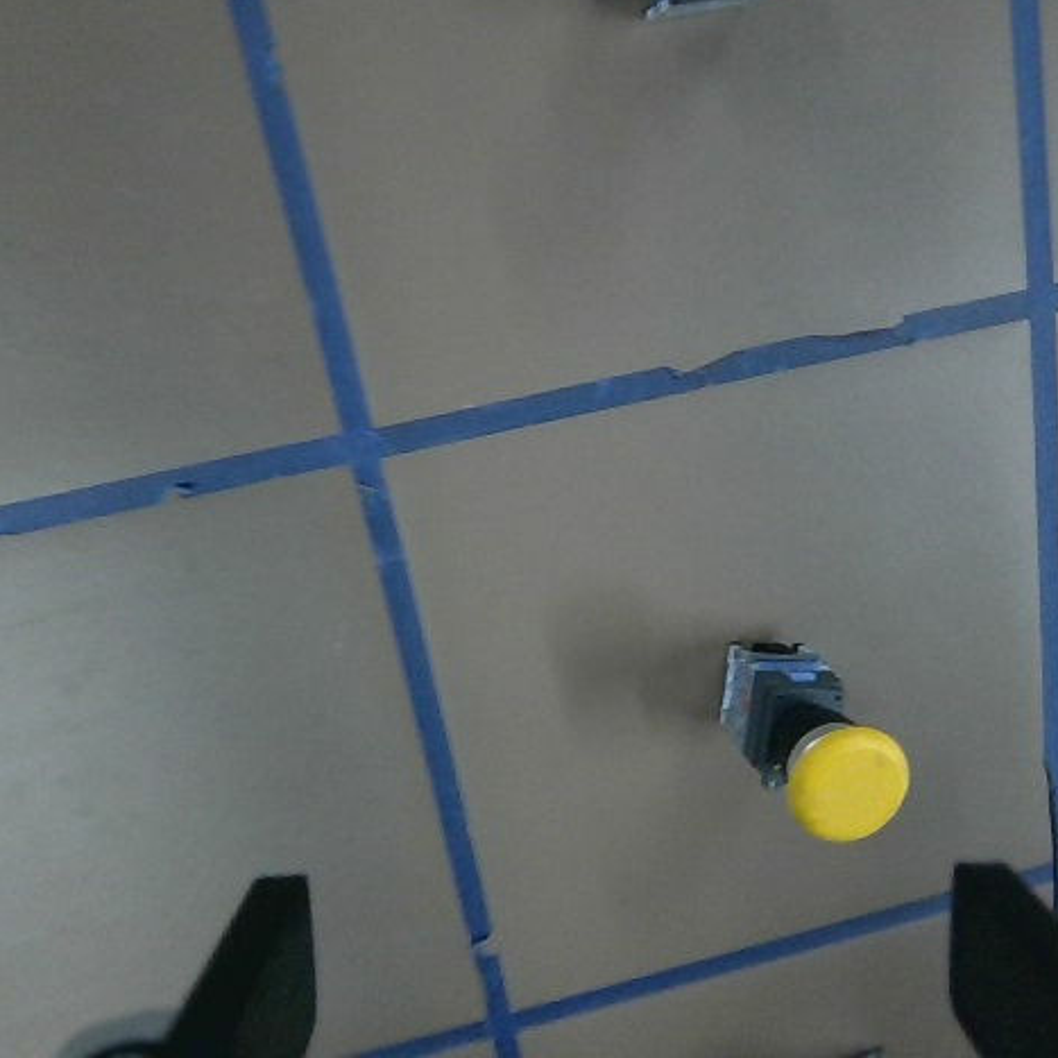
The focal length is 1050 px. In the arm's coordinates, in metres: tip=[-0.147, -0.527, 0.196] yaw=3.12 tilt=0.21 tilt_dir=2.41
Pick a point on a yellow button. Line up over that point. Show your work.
Yellow button: pixel (850, 775)
Going straight down, the gripper lands at: (487, 553)
Offset right in the image ~ 0.101 m
Offset up in the image ~ -0.057 m
Image right, in the arm's axes = (cos(yaw), sin(yaw)) = (cos(3.12), sin(3.12)) = (-1.000, 0.022)
Image up, in the arm's axes = (-sin(yaw), cos(yaw)) = (-0.022, -1.000)
Move = offset right * image right + offset up * image up = 0.101 * (-1.000, 0.022) + (-0.057) * (-0.022, -1.000) = (-0.100, 0.059) m
New position = tip + move = (-0.147, -0.527) + (-0.100, 0.059) = (-0.247, -0.468) m
Length of the move = sqrt((-0.100)**2 + 0.059**2) = 0.116 m
Lined up before moving (within 0.02 m)? 0.116 >= 0.02, so no
